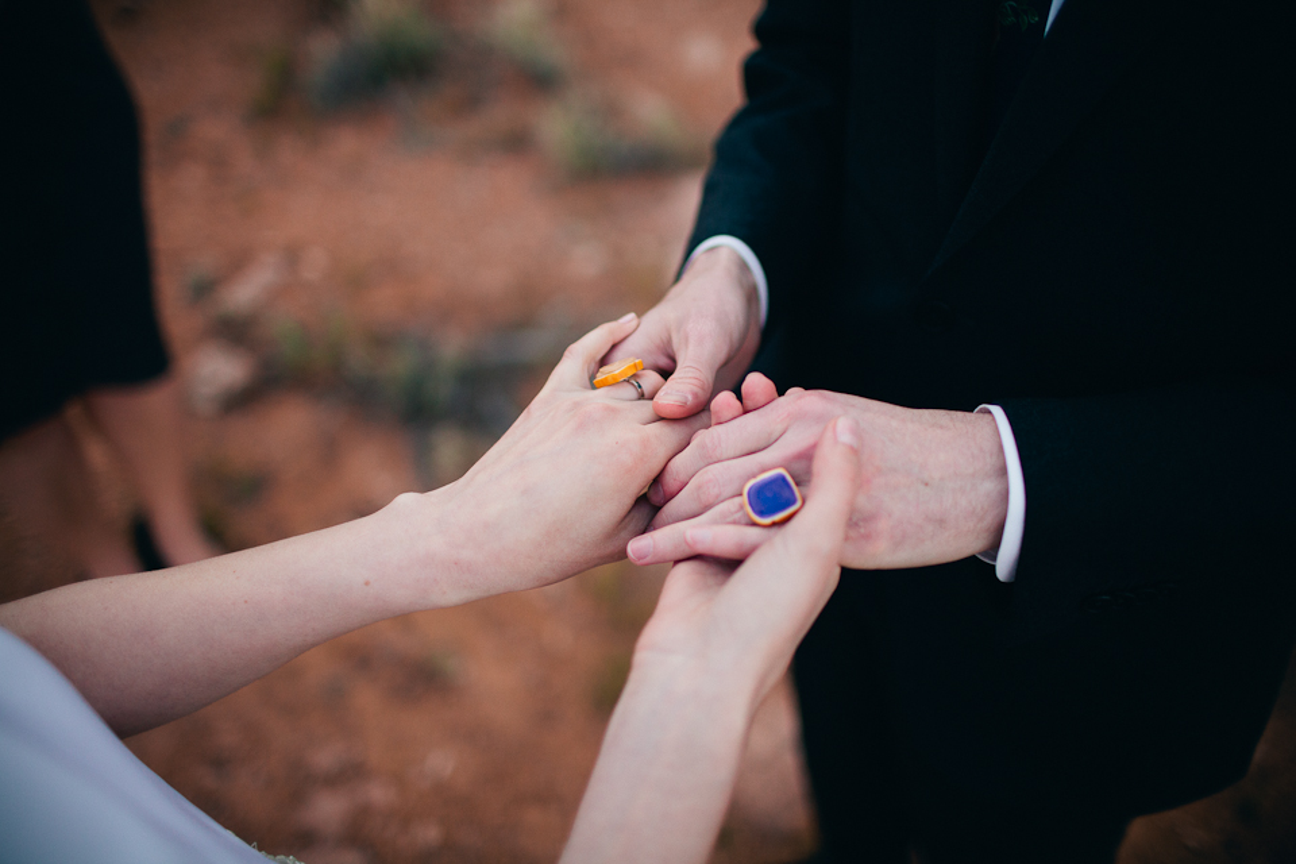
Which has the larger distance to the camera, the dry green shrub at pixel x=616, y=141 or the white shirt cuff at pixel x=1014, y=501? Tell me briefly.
The dry green shrub is further away.
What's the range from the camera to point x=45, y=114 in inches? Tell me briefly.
I'd say 23.5 in.
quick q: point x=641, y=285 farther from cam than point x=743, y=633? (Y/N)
Y
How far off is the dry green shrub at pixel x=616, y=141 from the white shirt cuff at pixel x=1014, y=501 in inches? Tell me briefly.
Approximately 41.2 in.
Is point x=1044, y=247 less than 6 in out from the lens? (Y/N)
N
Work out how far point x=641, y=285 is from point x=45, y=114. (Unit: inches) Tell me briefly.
I get 26.2 in.
